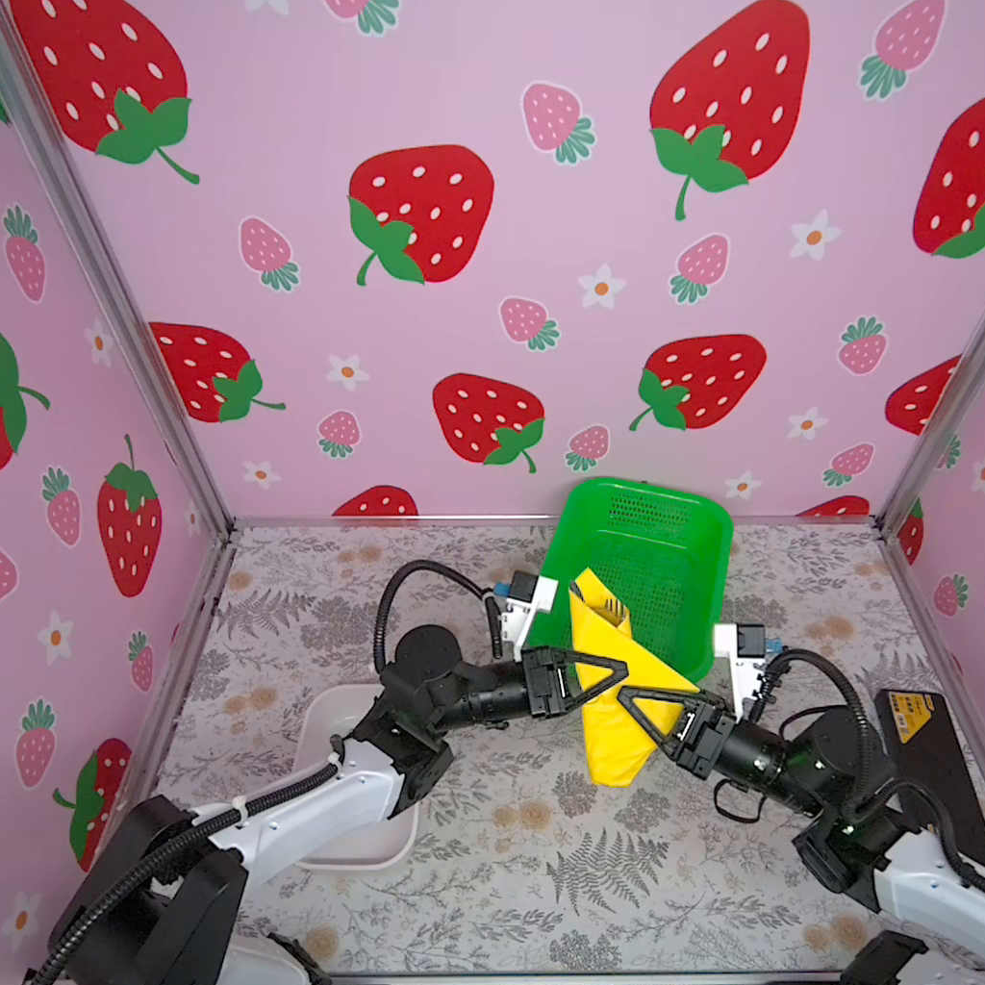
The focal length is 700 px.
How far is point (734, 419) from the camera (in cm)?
112.6
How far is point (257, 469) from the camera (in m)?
1.195
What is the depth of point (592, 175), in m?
0.850
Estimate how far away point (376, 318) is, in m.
0.976
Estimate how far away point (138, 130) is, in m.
0.810
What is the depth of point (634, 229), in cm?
90.8
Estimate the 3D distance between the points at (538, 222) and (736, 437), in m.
0.471
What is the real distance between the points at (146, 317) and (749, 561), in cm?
99.5
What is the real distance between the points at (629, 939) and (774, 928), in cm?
17.0
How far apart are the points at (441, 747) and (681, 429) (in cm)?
72.3
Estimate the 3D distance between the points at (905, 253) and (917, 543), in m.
0.503
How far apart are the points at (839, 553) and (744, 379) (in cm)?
35.5
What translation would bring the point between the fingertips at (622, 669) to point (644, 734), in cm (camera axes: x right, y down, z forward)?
1.6, 5.8, -3.1
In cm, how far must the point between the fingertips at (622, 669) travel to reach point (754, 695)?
12.6
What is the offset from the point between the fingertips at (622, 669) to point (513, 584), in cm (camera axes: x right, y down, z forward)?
-10.9, -8.5, 0.6
